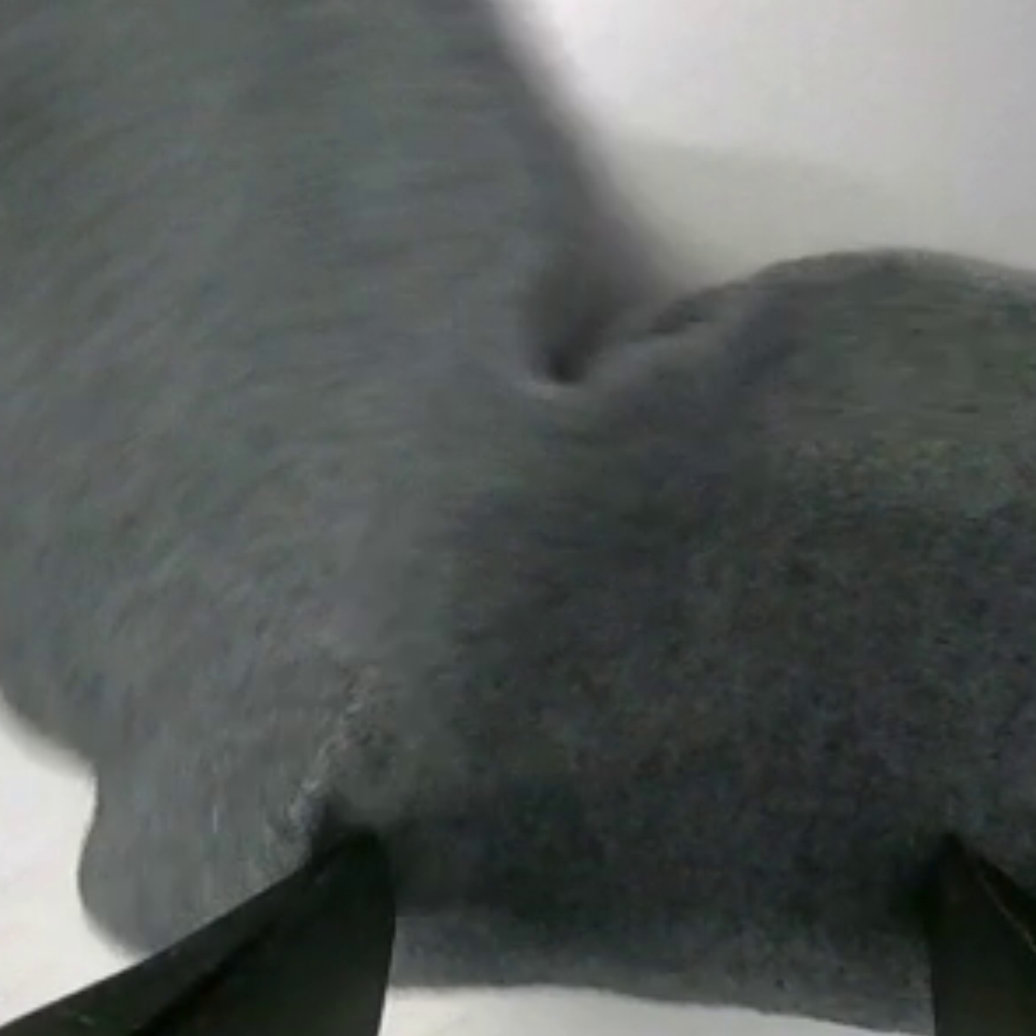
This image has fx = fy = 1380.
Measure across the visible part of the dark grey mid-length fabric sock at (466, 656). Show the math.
Actual span ≈ 9.7 cm
Edge pixels: (434, 982), (524, 73)
Span in pixels = sqrt((524 - 434)^2 + (982 - 73)^2) = 913 px
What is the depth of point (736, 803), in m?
0.14
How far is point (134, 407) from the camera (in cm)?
14.0
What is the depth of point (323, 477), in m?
0.14
